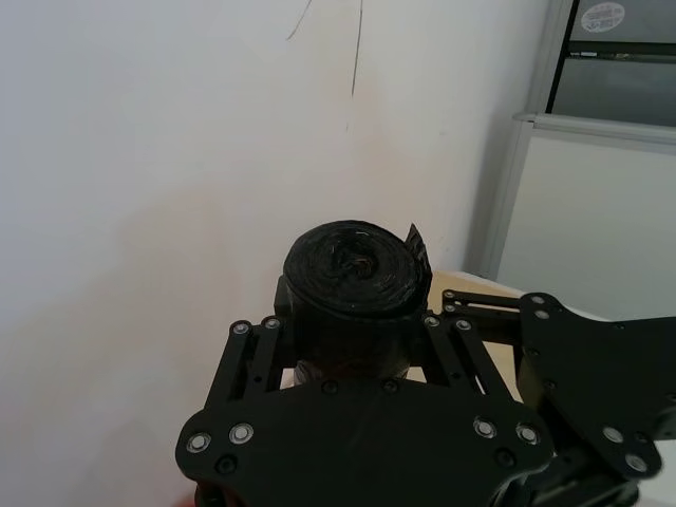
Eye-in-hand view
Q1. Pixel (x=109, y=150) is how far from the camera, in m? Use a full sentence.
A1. The distance from the camera to pixel (x=109, y=150) is 0.183 metres.

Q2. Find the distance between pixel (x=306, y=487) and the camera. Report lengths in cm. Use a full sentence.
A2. Pixel (x=306, y=487) lies at roughly 8.7 centimetres from the camera.

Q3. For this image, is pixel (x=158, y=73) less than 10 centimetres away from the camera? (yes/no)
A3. no

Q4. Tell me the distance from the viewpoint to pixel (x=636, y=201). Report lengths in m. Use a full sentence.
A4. From the viewpoint of this photo, pixel (x=636, y=201) is 0.695 metres away.

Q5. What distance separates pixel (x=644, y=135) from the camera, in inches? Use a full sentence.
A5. Looking through the camera, pixel (x=644, y=135) is about 25.8 inches away.

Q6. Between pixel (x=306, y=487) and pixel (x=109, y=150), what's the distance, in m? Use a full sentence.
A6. The distance of pixel (x=306, y=487) from pixel (x=109, y=150) is about 0.165 metres.

